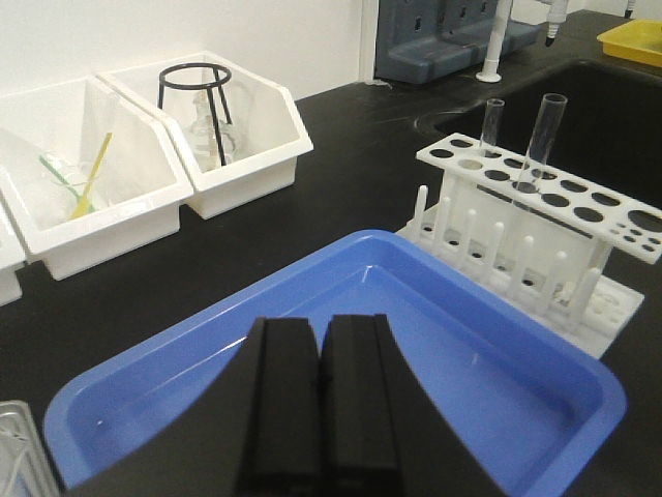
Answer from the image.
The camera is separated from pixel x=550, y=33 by 0.719 m.
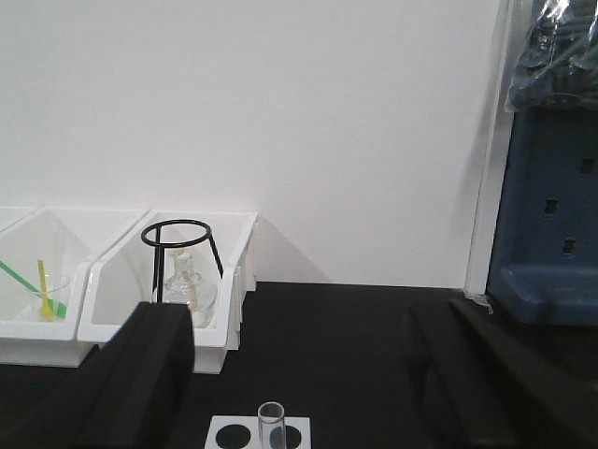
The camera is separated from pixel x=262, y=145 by 0.643 m.
